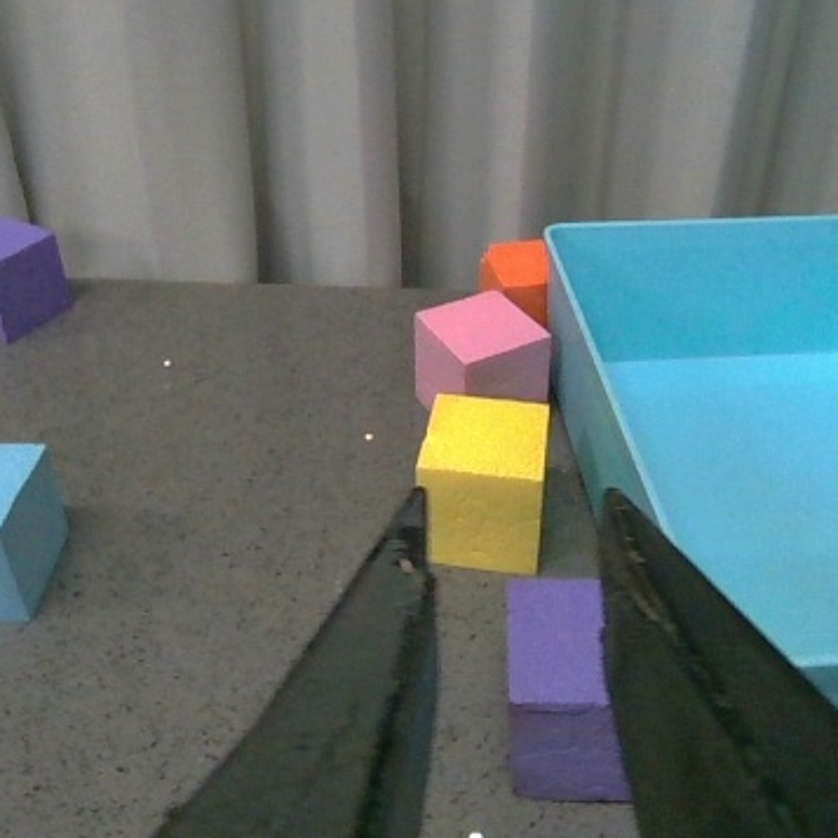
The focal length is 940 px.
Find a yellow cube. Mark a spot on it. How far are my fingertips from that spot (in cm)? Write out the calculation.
Where the fingertips would meet: at (490, 513), depth ≈ 10.0 cm
Yellow cube: at (480, 468), depth ≈ 42.9 cm
Forward = object depth - fingertip depth = 42.9 - 10.0 = 32.9 cm
Right of the fingertips ≈ 2.1 cm
Down from the fingertips ≈ 5.3 cm
Straight-line distance = √(forward² + right² + down²) = √(32.9² + 2.1² + 5.3²) = 33.4 cm
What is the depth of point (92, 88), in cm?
64.9
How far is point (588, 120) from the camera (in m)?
0.701
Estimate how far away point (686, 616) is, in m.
0.078
